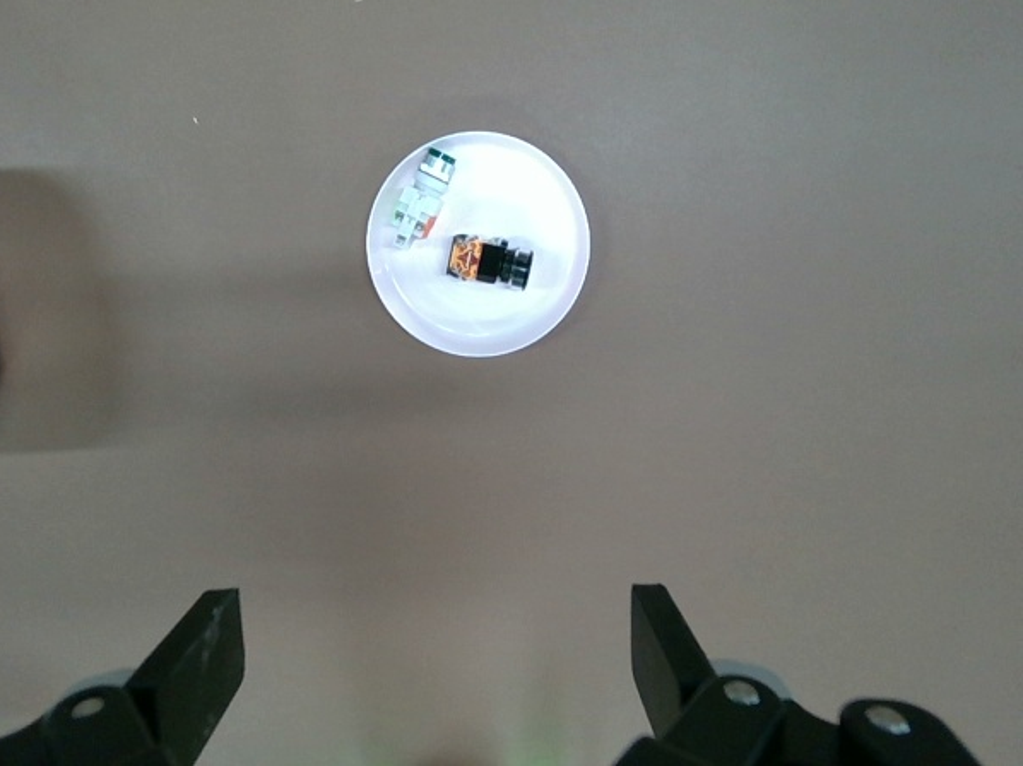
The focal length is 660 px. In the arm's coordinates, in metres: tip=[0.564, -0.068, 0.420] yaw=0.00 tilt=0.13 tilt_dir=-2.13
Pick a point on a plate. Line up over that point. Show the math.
Plate: at (493, 330)
Where the gripper would land: (497, 317)
Offset right in the image ≈ -0.003 m
Offset up in the image ≈ -0.012 m
Image right, in the arm's axes = (cos(yaw), sin(yaw)) = (cos(0.00), sin(0.00)) = (1.000, 0.000)
Image up, in the arm's axes = (-sin(yaw), cos(yaw)) = (0.000, 1.000)
Move = offset right × image right + offset up × image up = -0.003 × (1.000, 0.000) + (-0.012) × (0.000, 1.000) = (-0.003, -0.012) m
Target = tip + move = (0.564, -0.068) + (-0.003, -0.012) = (0.561, -0.080) m
Distance to move = √((-0.003)² + (-0.012)²) = 0.012 m
Lined up to begin with (within 0.02 m)? 0.012 < 0.02, so yes
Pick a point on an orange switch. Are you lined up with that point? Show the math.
Orange switch: at (491, 260)
Where the gripper would land: (497, 317)
Offset right in the image ≈ -0.003 m
Offset up in the image ≈ 0.050 m
Image right, in the arm's axes = (cos(yaw), sin(yaw)) = (cos(0.00), sin(0.00)) = (1.000, 0.000)
Image up, in the arm's axes = (-sin(yaw), cos(yaw)) = (0.000, 1.000)
Move = offset right × image right + offset up × image up = -0.003 × (1.000, 0.000) + 0.050 × (0.000, 1.000) = (-0.003, 0.050) m
Target = tip + move = (0.564, -0.068) + (-0.003, 0.050) = (0.561, -0.018) m
Distance to move = √((-0.003)² + 0.050²) = 0.050 m
Lined up (within 0.02 m)? 0.050 ≥ 0.02, so no
